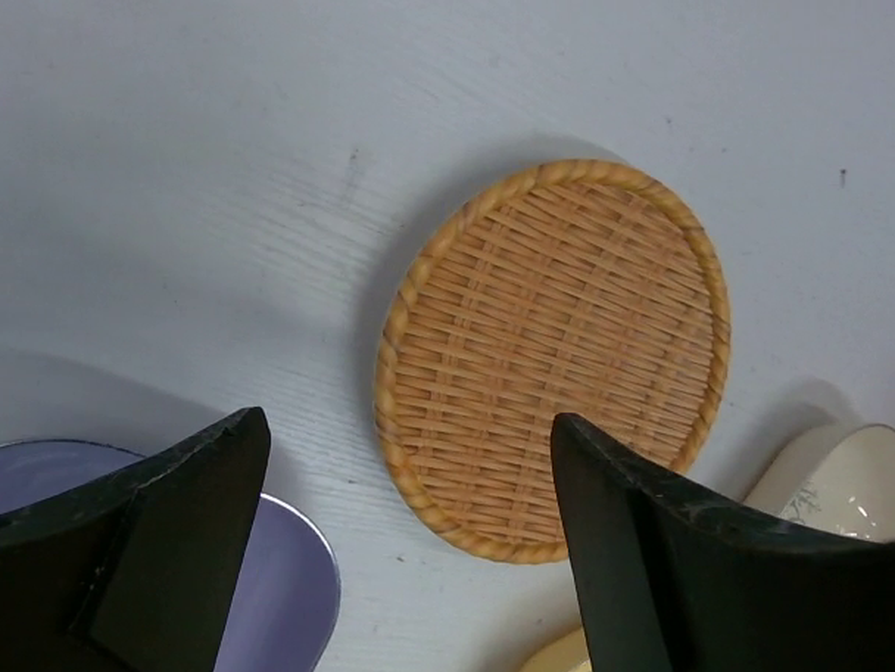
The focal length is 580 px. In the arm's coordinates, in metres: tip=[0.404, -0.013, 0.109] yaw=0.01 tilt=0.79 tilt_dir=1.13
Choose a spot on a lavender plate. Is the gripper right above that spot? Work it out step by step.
Lavender plate: at (286, 600)
Going straight down, the gripper lands at: (325, 362)
Offset right in the image ≈ -0.021 m
Offset up in the image ≈ -0.097 m
Image right, in the arm's axes = (cos(yaw), sin(yaw)) = (cos(0.01), sin(0.01)) = (1.000, 0.010)
Image up, in the arm's axes = (-sin(yaw), cos(yaw)) = (-0.010, 1.000)
Move = offset right × image right + offset up × image up = -0.021 × (1.000, 0.010) + (-0.097) × (-0.010, 1.000) = (-0.020, -0.097) m
New position = tip + move = (0.404, -0.013) + (-0.020, -0.097) = (0.384, -0.110) m
Distance to move = √((-0.020)² + (-0.097)²) = 0.099 m
Lined up (within 0.02 m)? 0.099 ≥ 0.02, so no
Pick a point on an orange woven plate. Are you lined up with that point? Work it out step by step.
Orange woven plate: at (567, 294)
Going straight down, the gripper lands at: (325, 362)
Offset right in the image ≈ 0.102 m
Offset up in the image ≈ 0.025 m
Image right, in the arm's axes = (cos(yaw), sin(yaw)) = (cos(0.01), sin(0.01)) = (1.000, 0.010)
Image up, in the arm's axes = (-sin(yaw), cos(yaw)) = (-0.010, 1.000)
Move = offset right × image right + offset up × image up = 0.102 × (1.000, 0.010) + 0.025 × (-0.010, 1.000) = (0.102, 0.026) m
New position = tip + move = (0.404, -0.013) + (0.102, 0.026) = (0.506, 0.013) m
Distance to move = √(0.102² + 0.026²) = 0.105 m
Lined up (within 0.02 m)? 0.105 ≥ 0.02, so no
